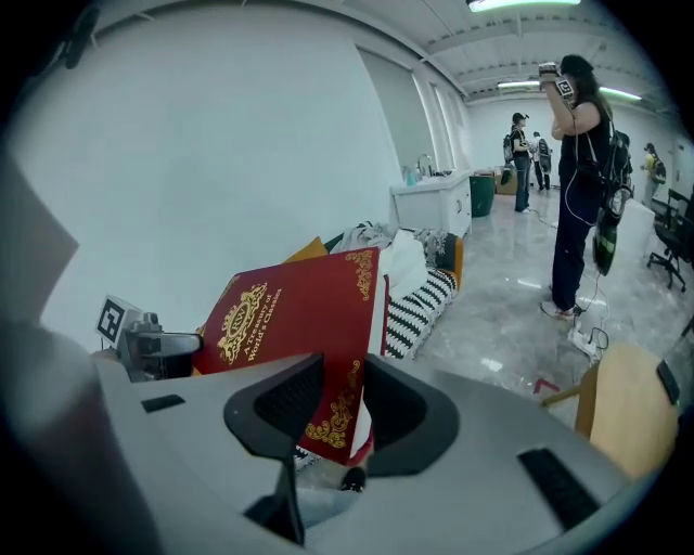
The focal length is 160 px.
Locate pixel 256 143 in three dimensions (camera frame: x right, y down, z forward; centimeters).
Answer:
(-44.6, -64.6, 61.1)

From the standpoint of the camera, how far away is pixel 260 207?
0.713 metres

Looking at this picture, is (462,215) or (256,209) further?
(462,215)

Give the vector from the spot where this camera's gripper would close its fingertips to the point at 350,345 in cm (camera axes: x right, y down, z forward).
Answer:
(0.9, -0.3, 0.5)

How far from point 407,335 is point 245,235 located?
846 millimetres

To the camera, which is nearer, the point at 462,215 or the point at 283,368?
the point at 283,368

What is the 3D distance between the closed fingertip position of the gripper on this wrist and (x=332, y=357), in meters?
0.009

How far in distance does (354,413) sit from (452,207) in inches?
59.99

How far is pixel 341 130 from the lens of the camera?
0.899m

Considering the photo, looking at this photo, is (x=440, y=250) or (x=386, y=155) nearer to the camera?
(x=440, y=250)

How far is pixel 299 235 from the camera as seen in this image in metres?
0.877

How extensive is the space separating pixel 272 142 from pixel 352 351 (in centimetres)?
101.5

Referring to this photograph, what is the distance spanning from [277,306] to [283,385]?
0.294 feet

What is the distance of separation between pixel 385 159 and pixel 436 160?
1.578 meters

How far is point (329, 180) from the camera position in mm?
930

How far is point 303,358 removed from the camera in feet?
0.308

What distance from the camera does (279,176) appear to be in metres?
0.738

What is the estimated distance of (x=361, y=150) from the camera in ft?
3.431

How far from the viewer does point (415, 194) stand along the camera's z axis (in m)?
1.209

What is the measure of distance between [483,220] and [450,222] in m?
1.534

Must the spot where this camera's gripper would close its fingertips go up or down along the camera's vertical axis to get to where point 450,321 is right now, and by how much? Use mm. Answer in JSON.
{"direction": "down", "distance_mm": 251}

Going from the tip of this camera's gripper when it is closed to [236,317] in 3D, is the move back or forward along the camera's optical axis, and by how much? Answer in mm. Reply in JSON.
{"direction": "forward", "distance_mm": 53}

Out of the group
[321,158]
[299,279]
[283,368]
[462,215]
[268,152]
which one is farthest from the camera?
[462,215]

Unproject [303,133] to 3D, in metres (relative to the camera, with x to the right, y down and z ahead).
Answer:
(-0.257, -0.819, 0.756)

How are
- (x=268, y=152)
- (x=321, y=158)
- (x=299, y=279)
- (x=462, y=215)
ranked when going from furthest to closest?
(x=462, y=215)
(x=321, y=158)
(x=268, y=152)
(x=299, y=279)

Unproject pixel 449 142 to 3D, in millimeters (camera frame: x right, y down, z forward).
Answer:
(1897, -2479, 2254)

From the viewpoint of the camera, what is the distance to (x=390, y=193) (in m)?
1.338
